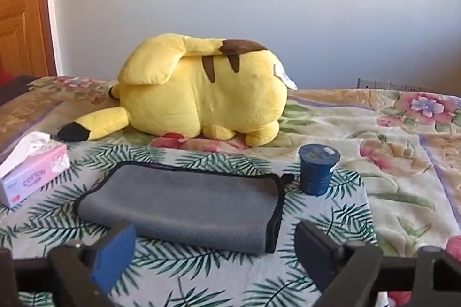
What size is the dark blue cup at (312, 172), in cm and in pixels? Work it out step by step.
Real size ≈ 8.3 cm
Edge pixels: (304, 192), (323, 145)
Size in pixels = √((323 − 304)² + (192 − 145)²) = 51 px
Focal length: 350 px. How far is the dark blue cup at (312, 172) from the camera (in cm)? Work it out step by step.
Distance from the camera = focal length × real size ÷ size in pixels = 350 × 8.3 ÷ 51 = 57.0 cm
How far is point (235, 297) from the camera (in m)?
0.375
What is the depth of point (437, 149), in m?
0.709
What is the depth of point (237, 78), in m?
0.725
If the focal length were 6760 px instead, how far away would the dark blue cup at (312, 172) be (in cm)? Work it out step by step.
Distance from the camera = focal length × real size ÷ size in pixels = 6760 × 8.3 ÷ 51 = 1100.2 cm
